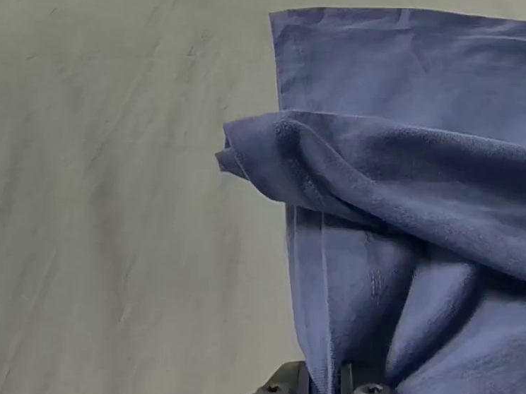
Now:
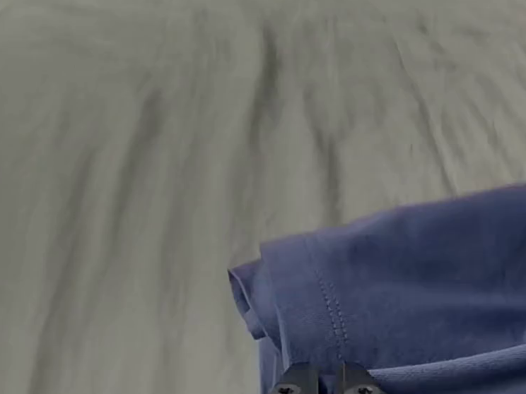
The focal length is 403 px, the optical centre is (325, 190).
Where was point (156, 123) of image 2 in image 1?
[107, 218]
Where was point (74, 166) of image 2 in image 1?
[9, 263]
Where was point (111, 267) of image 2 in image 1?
out of view
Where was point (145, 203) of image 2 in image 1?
[77, 348]
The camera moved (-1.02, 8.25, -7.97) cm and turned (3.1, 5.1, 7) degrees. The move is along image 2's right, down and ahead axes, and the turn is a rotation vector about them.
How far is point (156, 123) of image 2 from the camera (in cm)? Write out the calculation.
Match in image 1: (107, 218)
Lens distortion: too large to triangulate
Depth ~ 25.2 cm
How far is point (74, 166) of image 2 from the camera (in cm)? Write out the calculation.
Match in image 1: (9, 263)
Lens distortion: too large to triangulate
Depth ~ 22.7 cm
